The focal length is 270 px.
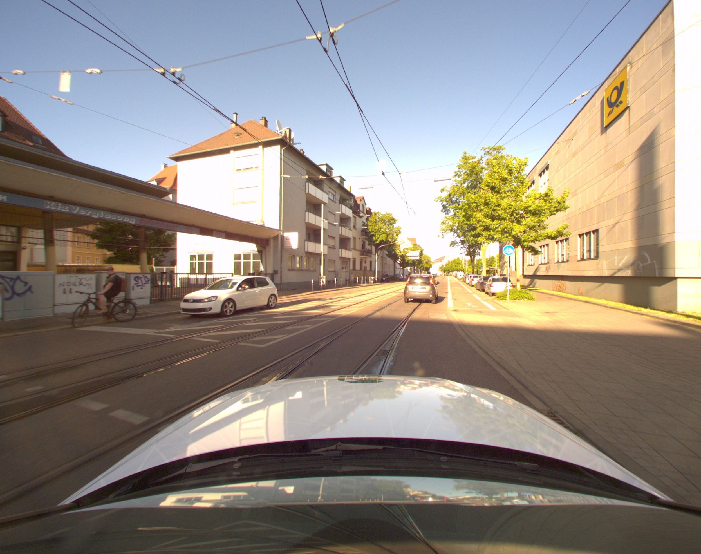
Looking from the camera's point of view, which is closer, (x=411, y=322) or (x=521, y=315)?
(x=411, y=322)

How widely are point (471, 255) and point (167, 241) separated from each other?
141 ft

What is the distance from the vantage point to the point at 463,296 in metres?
19.1

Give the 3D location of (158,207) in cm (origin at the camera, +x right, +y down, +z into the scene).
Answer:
(-939, -334, 1345)

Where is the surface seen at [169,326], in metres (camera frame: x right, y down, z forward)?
(-5.11, 1.37, 7.83)

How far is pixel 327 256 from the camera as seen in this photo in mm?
31804

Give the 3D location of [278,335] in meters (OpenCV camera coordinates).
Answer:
(-1.73, 1.40, 6.63)

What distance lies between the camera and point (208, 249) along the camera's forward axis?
1000 inches

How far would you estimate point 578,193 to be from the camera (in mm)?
17364

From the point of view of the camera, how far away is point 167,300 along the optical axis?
14.0 meters

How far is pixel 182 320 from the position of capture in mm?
9007

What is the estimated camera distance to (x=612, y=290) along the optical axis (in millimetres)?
13974

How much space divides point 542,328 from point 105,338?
11.5 meters

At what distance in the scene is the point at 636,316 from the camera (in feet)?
31.0

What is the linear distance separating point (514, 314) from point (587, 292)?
984cm

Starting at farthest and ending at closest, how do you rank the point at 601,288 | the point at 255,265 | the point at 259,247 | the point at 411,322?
the point at 255,265 → the point at 259,247 → the point at 601,288 → the point at 411,322

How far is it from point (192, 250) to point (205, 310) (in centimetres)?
1984

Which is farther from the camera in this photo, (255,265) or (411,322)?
(255,265)

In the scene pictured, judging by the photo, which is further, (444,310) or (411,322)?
(444,310)

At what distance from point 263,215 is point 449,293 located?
55.0ft

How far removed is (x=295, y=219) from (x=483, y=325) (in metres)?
20.5

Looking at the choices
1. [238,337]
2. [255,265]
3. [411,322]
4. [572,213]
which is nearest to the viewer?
[238,337]

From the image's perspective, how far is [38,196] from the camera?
33.0 ft
